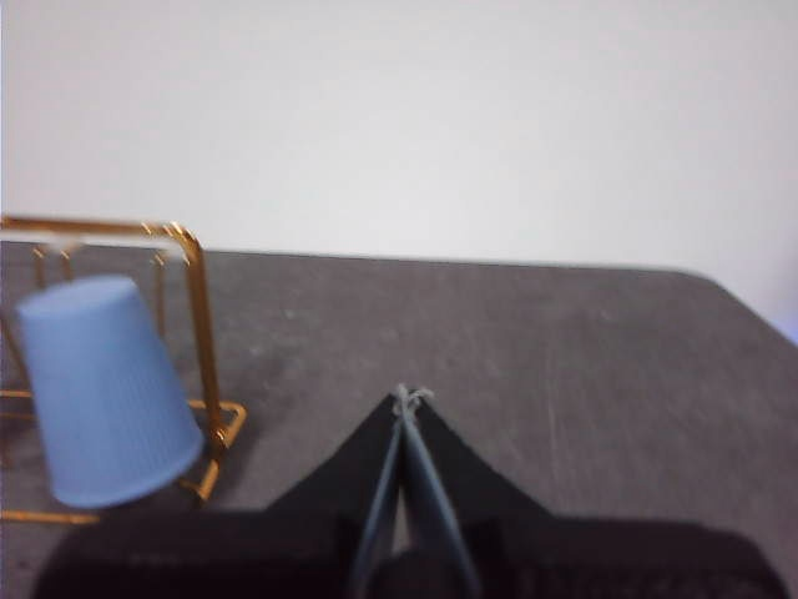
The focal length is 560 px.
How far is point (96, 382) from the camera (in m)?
0.288
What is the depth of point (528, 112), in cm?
70.0
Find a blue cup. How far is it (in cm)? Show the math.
Pixel: (117, 424)
Edge pixels: (86, 279), (135, 498)
Span in the image = sqrt((135 - 86)^2 + (498 - 279)^2) = 224 px
True span: about 12.3 cm
Distance from the camera = focal length * true span / span in the image = 560 * 12.3 / 224 = 30.8 cm
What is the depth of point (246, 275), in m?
0.701
